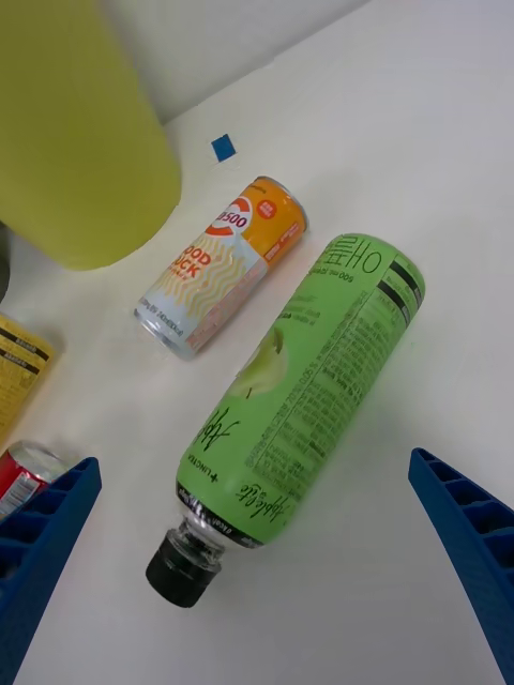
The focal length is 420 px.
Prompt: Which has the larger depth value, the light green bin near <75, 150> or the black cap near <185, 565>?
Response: the light green bin

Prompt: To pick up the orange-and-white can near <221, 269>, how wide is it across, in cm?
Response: around 5.2 centimetres

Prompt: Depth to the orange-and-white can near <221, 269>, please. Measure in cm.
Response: around 27.6 centimetres

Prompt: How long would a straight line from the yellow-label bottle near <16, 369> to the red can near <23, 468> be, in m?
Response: around 0.097 metres

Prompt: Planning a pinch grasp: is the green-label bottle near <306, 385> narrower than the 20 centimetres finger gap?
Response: yes

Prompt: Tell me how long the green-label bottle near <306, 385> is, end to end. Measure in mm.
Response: around 202 millimetres

